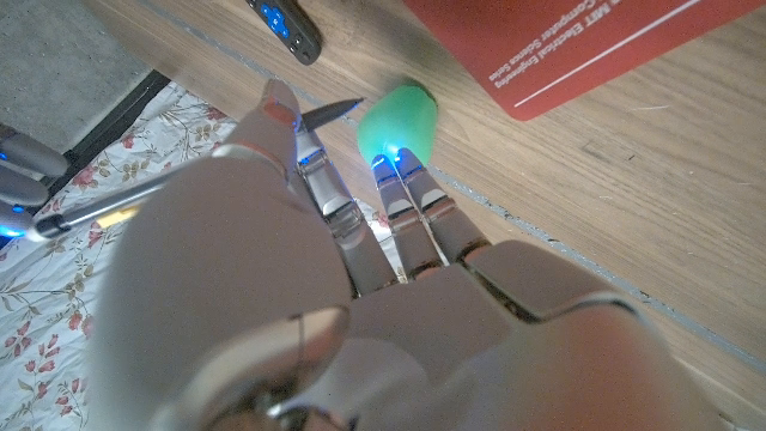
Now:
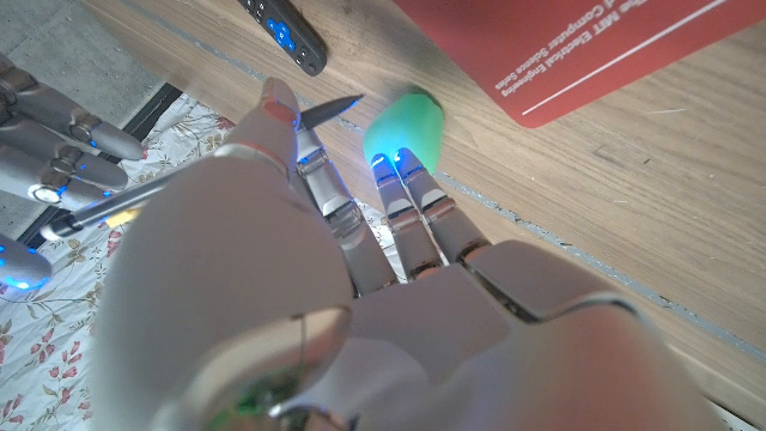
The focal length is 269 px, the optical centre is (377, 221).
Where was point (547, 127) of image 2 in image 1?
[538, 122]
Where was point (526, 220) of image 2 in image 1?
[515, 216]
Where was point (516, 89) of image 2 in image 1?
[509, 80]
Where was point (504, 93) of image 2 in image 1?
[497, 85]
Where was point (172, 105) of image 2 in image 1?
[160, 94]
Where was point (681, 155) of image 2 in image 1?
[664, 151]
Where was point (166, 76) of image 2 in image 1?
[154, 62]
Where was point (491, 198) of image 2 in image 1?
[481, 193]
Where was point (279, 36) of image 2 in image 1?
[273, 22]
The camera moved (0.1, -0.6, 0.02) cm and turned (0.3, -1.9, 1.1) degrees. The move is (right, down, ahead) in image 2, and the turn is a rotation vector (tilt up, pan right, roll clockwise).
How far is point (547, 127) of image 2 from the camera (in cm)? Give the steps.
In image 1: (538, 122)
Lens distortion: small
Corrected for the turn = (538, 122) rotated by (-0.3, 1.9, -1.1) degrees = (548, 118)
Parallax in y = 118 - 127 = -9 px, too small to triangulate
Depth by eye ≈ 20.0 cm
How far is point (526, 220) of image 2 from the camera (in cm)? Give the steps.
In image 1: (515, 216)
Lens distortion: small
Corrected for the turn = (515, 216) rotated by (-0.3, 1.9, -1.1) degrees = (526, 215)
Parallax in y = 215 - 220 = -5 px, too small to triangulate
Depth by eye ≈ 31.5 cm
